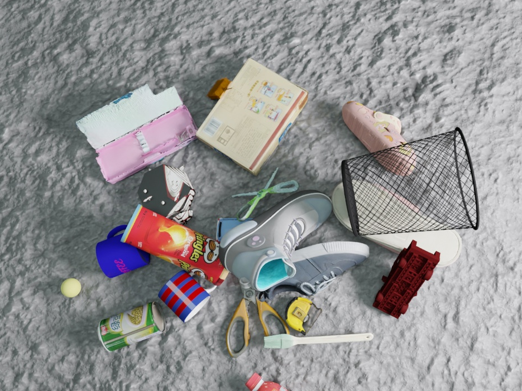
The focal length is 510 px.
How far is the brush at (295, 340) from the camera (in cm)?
101.0
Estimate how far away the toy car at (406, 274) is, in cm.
98.0
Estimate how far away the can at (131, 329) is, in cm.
104.4
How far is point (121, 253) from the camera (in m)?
1.036
